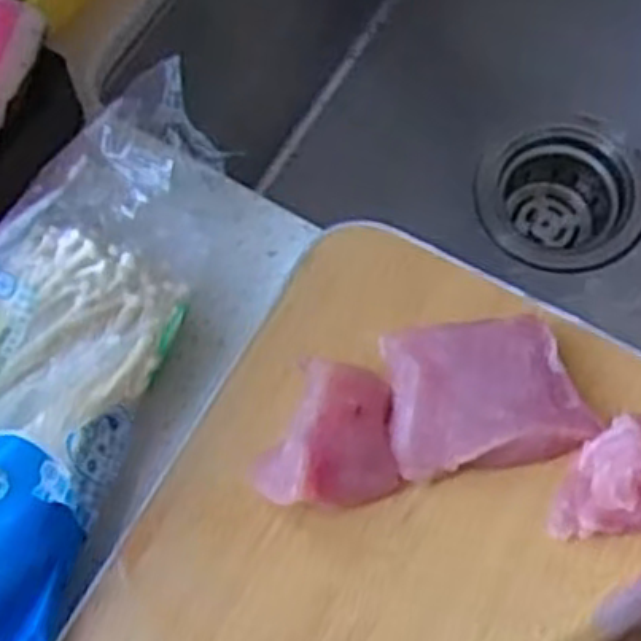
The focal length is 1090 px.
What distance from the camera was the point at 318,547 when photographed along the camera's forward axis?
0.388 metres

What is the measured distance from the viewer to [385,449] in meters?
0.390

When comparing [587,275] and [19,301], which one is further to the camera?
[587,275]

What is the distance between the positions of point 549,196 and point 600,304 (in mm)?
108

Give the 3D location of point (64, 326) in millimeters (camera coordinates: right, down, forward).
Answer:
(-94, 2, 398)

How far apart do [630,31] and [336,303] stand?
1.433ft

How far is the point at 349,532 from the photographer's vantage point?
39.0 cm

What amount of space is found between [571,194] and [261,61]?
0.893ft

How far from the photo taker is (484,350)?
39.6 cm

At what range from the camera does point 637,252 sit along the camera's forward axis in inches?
26.61

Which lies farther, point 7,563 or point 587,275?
point 587,275

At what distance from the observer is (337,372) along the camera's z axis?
39.8 cm

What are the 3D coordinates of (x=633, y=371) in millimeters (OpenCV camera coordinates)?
(117, 19, 409)

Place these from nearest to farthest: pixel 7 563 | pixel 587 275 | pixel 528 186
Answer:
pixel 7 563, pixel 587 275, pixel 528 186

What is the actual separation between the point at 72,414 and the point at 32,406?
0.015 meters

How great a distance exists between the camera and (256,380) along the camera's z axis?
1.354ft

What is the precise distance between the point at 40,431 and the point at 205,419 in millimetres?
64

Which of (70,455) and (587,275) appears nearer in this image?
(70,455)

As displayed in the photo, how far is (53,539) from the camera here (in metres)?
0.362

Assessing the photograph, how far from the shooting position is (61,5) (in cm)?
46.3

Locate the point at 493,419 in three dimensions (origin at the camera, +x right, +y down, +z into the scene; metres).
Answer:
(0.061, 0.035, 0.386)

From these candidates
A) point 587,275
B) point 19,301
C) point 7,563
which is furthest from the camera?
point 587,275

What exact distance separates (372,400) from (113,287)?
0.342 ft
